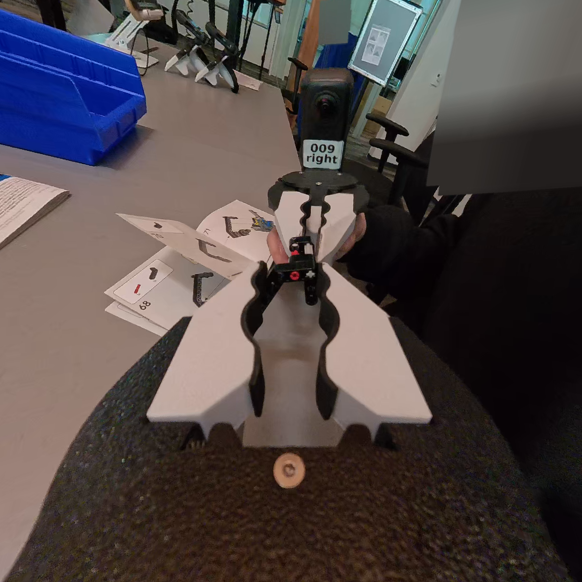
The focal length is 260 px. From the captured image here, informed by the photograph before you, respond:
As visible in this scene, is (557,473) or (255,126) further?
(255,126)

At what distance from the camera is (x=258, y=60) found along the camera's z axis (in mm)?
4211

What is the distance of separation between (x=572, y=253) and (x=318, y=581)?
23.7cm

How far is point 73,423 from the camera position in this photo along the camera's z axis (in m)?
0.165

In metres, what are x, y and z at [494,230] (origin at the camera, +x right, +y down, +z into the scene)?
(0.181, -0.054, 0.229)

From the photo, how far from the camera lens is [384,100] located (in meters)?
4.159

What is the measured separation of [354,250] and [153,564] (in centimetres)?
31.9

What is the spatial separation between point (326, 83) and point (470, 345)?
250 mm

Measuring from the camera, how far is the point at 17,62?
0.891ft

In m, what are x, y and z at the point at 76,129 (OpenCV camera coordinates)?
(-0.266, -0.200, 0.324)

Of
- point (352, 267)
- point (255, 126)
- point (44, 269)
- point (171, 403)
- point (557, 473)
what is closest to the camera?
point (171, 403)

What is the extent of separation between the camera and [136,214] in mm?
321

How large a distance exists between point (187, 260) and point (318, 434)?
0.215 metres

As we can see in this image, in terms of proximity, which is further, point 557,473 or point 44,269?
point 44,269

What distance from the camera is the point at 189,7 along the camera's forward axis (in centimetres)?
347.5

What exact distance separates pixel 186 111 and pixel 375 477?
844mm

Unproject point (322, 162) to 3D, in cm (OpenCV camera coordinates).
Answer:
(3.4, -13.4, 27.1)

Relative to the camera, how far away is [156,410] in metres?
0.064

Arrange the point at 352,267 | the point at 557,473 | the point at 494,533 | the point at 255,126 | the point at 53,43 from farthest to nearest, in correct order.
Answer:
the point at 255,126, the point at 53,43, the point at 352,267, the point at 557,473, the point at 494,533

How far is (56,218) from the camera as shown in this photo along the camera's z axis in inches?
10.93

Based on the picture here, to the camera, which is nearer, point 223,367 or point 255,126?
point 223,367

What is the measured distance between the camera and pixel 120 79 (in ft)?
1.448

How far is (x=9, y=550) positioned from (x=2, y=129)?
0.437 meters
